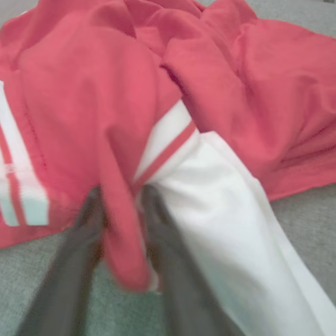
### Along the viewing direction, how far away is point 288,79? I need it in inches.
It's roughly 5.3 inches from the lens.

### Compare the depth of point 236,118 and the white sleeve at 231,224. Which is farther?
Point 236,118, I'd say.

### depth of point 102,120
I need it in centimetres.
Roughly 8.7 centimetres.

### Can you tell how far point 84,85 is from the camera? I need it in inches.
Close to 3.8 inches.

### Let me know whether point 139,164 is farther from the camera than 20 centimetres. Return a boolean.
false

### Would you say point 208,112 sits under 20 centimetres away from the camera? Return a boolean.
true

